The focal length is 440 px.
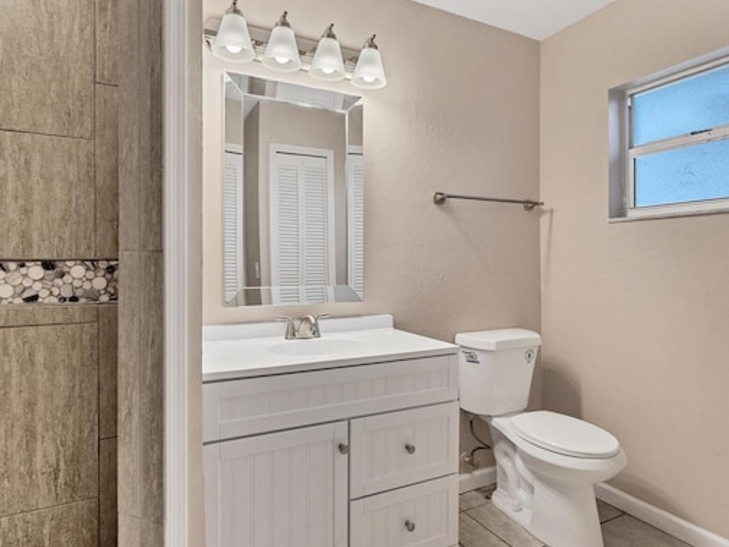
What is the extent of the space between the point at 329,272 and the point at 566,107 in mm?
1538

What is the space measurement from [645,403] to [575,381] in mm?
346

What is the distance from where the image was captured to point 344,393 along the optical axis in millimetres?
1374

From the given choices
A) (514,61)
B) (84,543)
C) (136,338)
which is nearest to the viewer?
(136,338)

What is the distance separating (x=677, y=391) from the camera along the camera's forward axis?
194 cm

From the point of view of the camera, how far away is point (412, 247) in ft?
6.82

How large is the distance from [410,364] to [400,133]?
109 cm

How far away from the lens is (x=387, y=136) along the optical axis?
6.58 ft

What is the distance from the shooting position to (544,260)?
2484 mm

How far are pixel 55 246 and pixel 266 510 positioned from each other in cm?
91

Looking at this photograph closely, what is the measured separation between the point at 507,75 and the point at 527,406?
1.73 m

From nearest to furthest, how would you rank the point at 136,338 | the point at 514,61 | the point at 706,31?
the point at 136,338
the point at 706,31
the point at 514,61

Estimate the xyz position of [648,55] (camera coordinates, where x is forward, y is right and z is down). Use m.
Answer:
(2.02, 1.25, -0.97)

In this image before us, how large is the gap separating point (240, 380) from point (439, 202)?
4.35ft

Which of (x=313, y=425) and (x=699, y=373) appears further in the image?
(x=699, y=373)

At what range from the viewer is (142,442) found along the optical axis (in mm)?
870

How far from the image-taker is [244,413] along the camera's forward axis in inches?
48.7

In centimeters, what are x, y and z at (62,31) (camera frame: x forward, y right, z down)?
(104, -74, -59)

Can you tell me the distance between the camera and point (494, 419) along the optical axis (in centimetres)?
205

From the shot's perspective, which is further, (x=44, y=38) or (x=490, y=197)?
(x=490, y=197)

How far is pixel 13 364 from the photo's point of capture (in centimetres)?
101

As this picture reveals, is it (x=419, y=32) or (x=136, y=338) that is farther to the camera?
(x=419, y=32)

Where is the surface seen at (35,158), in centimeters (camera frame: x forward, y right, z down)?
(102, -79, -28)
